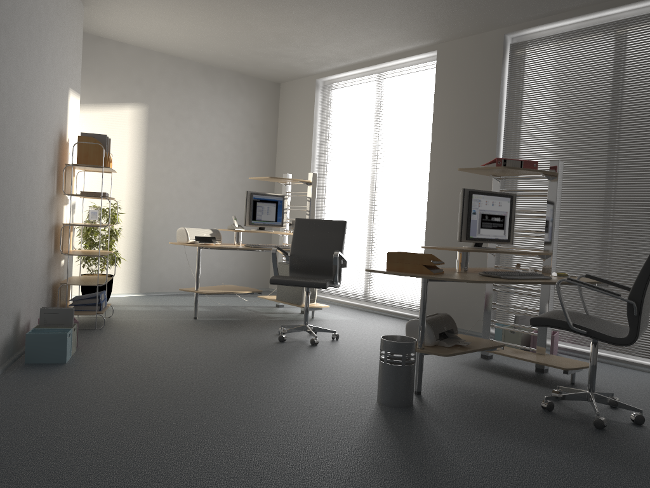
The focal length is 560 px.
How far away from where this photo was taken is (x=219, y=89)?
747cm

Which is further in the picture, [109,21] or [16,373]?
[109,21]

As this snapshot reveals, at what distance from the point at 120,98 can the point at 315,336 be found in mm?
3926

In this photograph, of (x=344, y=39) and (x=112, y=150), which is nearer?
(x=344, y=39)

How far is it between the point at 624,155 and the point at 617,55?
2.79 feet

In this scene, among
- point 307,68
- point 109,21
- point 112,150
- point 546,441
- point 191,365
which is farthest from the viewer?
point 307,68

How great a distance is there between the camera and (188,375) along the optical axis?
354cm

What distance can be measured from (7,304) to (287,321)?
9.01ft

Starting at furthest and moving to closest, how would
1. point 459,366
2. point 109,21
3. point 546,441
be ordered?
point 109,21, point 459,366, point 546,441

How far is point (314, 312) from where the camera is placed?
5978 millimetres

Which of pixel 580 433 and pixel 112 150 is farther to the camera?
pixel 112 150

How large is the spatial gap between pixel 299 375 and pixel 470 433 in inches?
49.9

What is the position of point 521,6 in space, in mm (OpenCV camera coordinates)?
(1709, -2063, 4897)

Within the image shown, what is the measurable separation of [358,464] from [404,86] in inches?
201

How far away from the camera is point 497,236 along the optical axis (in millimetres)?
4089

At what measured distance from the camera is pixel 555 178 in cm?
411

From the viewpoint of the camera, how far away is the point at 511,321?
5.37 meters

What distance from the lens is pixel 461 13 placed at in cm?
512

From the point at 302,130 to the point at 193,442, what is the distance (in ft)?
18.9

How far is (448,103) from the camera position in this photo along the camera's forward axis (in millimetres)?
5888

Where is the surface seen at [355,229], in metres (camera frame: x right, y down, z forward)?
(0.37, -0.19, 7.00)

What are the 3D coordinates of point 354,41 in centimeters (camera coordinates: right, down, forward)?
(32, -218, 608)

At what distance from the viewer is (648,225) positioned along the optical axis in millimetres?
4490
